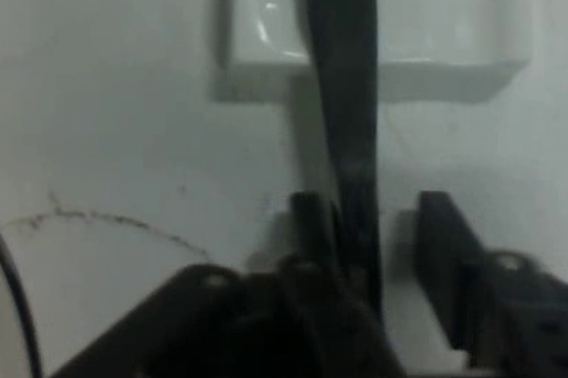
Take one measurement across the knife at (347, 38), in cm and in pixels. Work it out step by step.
Real size ≈ 1.6 cm
Opposite edges: (309, 40), (376, 38)
Size in the image = √((376 - 309)² + (40 - 38)²) = 67 px
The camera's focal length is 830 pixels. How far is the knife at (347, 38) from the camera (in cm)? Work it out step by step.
Depth = focal length · real size / size in the image = 830 · 1.6 / 67 = 19.8 cm
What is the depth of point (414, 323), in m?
0.202
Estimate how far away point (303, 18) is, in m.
0.198
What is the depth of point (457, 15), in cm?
19.9
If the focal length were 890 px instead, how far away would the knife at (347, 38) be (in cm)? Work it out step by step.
Depth = focal length · real size / size in the image = 890 · 1.6 / 67 = 21.3 cm
